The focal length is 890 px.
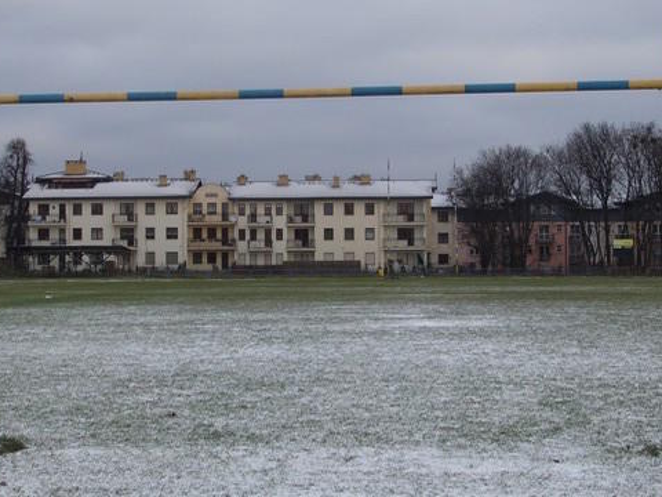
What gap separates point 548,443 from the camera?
7246mm

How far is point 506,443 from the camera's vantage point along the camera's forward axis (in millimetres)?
7258

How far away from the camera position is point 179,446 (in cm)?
724

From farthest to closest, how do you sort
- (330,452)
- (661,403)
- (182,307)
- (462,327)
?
(182,307)
(462,327)
(661,403)
(330,452)

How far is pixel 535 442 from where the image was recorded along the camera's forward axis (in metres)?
7.30

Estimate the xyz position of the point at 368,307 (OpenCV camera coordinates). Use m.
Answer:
(1.20, 1.86, 28.42)

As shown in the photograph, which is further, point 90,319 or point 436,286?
point 436,286

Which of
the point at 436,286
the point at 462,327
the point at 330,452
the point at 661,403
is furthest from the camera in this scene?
the point at 436,286

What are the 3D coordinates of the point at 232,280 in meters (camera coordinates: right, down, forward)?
(-7.89, 2.59, 71.14)

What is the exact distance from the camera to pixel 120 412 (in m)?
8.98

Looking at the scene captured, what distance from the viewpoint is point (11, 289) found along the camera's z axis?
51.0 meters

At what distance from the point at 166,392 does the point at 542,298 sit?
25718 millimetres

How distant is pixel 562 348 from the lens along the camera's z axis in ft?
48.6

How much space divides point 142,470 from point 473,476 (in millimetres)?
2345

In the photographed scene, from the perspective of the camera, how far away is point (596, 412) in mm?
8785

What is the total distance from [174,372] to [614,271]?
73.6 meters

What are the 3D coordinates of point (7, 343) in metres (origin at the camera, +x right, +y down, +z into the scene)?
(-6.10, 1.78, 16.64)

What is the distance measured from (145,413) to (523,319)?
14629 millimetres

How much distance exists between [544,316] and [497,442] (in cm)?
1626

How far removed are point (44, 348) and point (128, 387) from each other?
5.45 meters

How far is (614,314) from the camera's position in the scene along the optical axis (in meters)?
24.0

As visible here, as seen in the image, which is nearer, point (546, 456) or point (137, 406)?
point (546, 456)

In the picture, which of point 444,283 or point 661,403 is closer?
point 661,403
